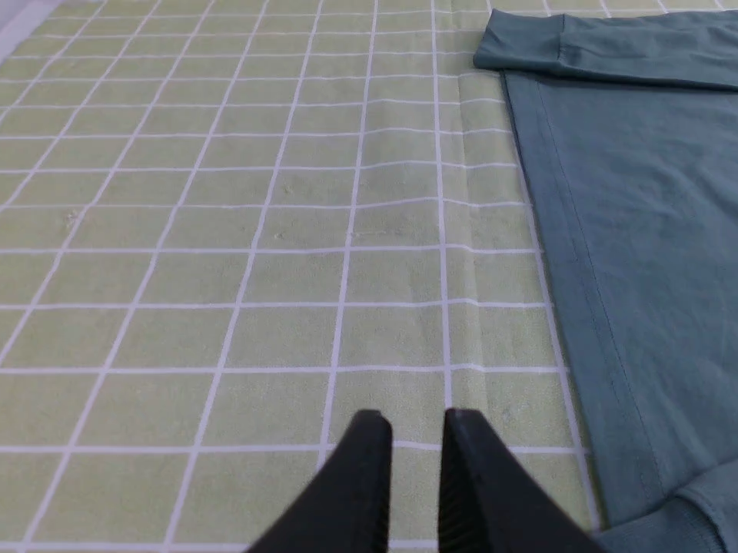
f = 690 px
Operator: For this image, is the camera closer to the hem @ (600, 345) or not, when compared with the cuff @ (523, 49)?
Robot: Yes
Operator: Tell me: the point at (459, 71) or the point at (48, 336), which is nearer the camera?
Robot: The point at (48, 336)
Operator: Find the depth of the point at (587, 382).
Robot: About 27.6cm
